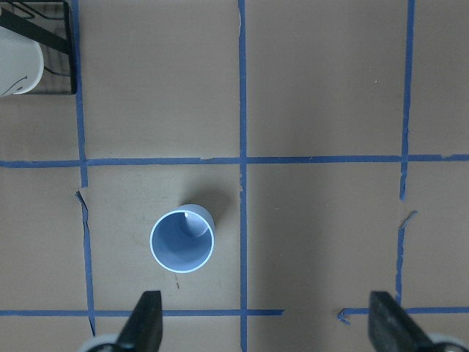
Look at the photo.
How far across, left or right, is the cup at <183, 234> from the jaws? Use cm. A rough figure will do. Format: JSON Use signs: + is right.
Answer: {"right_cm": -9}
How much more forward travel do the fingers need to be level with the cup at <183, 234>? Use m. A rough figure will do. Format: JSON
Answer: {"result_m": 0.35}
